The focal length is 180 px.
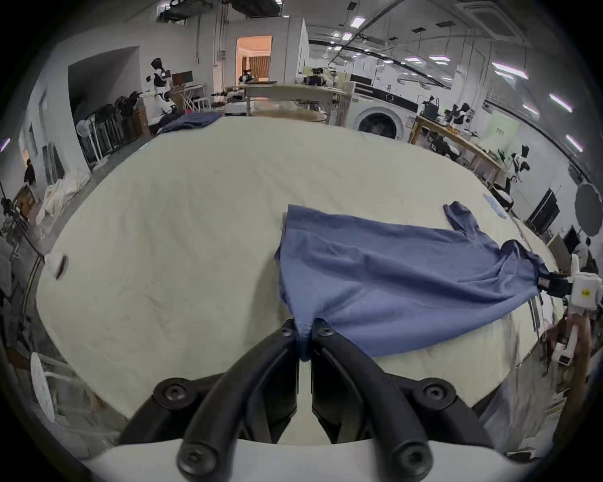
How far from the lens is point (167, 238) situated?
24.9cm

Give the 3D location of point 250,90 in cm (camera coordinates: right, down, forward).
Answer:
(-42.7, -125.9, 110.2)

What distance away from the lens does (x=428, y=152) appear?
2.758ft

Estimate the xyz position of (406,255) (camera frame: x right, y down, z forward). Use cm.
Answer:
(18.7, 2.5, 28.3)

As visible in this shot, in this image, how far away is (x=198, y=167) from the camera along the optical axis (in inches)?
15.49

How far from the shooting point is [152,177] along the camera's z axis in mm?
352

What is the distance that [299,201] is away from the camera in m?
0.348

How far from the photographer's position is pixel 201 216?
0.950ft

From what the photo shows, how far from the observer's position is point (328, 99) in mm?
1226

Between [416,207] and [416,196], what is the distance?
0.219 ft

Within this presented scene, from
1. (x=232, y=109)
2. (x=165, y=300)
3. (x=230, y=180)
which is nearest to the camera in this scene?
(x=165, y=300)

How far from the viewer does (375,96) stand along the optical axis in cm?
100.9

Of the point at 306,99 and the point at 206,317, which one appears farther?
the point at 306,99

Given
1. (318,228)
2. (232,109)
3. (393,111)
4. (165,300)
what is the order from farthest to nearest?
(232,109) > (393,111) > (318,228) > (165,300)

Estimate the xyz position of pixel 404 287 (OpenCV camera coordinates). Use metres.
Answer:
(0.157, 0.071, 0.239)

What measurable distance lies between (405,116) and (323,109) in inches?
29.86

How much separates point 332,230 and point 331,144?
0.455m

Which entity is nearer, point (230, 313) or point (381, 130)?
point (230, 313)

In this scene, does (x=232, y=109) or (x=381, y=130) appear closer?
(x=381, y=130)

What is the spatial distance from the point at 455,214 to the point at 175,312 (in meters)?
0.677

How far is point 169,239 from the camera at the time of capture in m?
0.248

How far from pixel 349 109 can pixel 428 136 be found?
15.251 ft

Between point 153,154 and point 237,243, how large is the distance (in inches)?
21.69
